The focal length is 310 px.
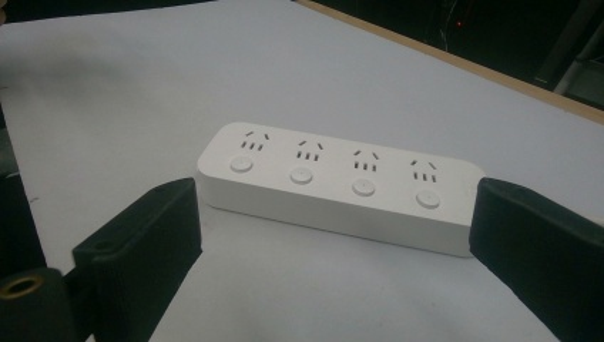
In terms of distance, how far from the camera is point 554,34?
1565 mm

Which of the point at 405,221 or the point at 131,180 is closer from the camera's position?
the point at 405,221

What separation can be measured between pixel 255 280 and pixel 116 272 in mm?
134

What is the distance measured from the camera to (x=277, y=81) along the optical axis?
0.376 meters

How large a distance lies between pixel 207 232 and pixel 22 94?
0.890 feet

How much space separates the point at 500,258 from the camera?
0.080m

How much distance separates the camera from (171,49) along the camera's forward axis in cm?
42.6

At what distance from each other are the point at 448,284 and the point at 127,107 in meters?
0.321

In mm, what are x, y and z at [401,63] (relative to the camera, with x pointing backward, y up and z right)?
(-455, 158, 147)

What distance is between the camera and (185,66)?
1.278 feet

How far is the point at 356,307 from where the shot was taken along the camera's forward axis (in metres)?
0.177

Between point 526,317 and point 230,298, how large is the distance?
173 millimetres

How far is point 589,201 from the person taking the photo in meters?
0.258

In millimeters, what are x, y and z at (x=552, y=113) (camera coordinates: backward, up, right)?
(-373, 70, 304)

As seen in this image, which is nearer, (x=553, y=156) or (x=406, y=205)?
(x=406, y=205)

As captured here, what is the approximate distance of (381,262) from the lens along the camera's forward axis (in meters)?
0.200

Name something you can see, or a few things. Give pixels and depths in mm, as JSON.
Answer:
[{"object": "power strip", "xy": [335, 185], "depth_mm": 205}]

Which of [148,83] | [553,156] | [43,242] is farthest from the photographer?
[148,83]
